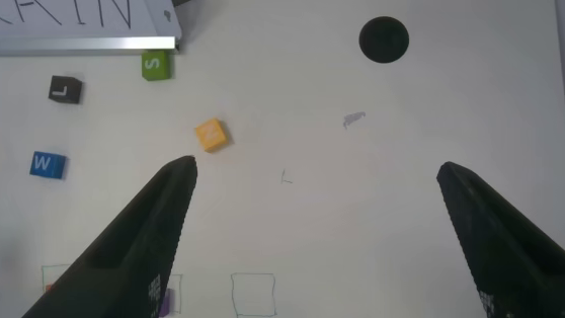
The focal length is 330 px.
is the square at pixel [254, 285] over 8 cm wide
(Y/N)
N

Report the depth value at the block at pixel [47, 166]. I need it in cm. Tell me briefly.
I'd estimate 39.0 cm.

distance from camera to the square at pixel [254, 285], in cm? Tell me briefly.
About 37.5 cm.

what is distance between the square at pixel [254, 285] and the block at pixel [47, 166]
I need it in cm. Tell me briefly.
28.6 cm

